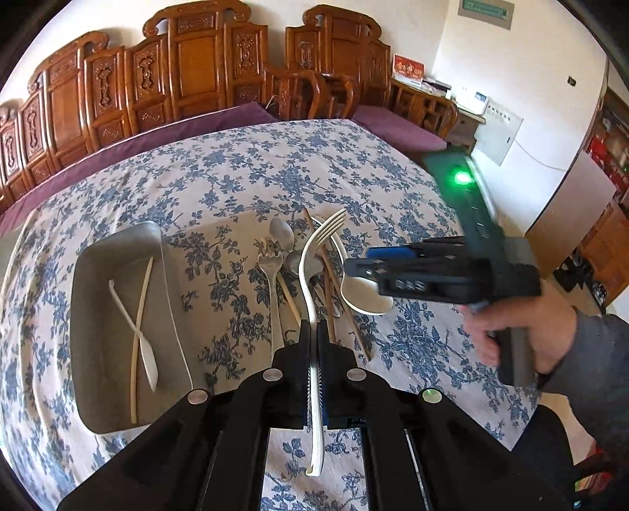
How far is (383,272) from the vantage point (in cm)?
16.8

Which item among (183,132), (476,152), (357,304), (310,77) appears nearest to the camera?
(357,304)

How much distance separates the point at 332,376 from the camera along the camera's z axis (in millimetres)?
84

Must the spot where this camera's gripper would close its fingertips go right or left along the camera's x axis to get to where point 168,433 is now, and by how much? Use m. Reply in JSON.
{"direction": "left", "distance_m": 0.044}

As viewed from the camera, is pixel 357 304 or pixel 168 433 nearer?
pixel 168 433

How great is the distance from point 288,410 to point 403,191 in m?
0.434

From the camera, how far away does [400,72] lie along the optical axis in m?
1.154

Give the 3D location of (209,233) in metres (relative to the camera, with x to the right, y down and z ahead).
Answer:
(-0.137, -0.044, 0.293)

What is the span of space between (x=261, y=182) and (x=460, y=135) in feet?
4.991

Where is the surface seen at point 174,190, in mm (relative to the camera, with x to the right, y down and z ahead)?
(-234, -129, 343)

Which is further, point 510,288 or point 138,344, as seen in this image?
point 138,344

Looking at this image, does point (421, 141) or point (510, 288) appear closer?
point (510, 288)

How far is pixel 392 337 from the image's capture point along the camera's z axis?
9.40 inches

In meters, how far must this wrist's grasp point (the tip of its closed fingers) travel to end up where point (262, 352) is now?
0.106

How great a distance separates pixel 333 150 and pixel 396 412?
0.519 meters

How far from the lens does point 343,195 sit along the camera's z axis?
377 millimetres

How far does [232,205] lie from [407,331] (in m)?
0.287

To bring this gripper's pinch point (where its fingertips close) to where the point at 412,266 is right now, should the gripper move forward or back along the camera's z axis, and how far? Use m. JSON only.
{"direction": "forward", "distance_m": 0.027}

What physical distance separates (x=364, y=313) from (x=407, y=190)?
0.291m

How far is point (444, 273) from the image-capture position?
138 mm

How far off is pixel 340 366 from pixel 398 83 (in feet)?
5.443

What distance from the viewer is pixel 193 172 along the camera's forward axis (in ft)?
1.243

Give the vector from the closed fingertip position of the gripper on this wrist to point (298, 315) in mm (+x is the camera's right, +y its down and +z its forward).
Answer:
(-16, 13, 109)

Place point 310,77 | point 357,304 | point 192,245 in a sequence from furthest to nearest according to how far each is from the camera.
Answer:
point 310,77, point 192,245, point 357,304

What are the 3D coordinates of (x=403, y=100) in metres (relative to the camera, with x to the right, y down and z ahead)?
(0.550, -1.026, 1.148)

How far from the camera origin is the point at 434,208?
400 millimetres

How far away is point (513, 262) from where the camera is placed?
11.3 cm
